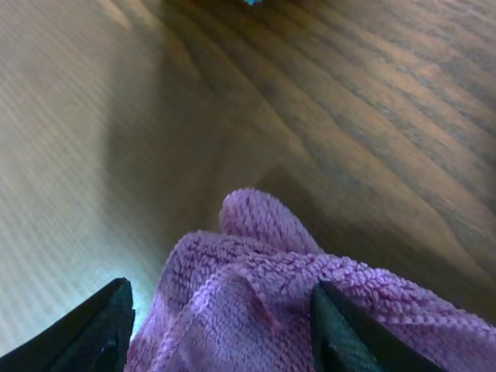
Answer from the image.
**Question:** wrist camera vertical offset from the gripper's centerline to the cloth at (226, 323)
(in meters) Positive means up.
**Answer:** -0.011

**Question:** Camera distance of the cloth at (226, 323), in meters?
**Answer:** 0.103

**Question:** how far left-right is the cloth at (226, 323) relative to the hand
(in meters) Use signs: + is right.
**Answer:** 0.002

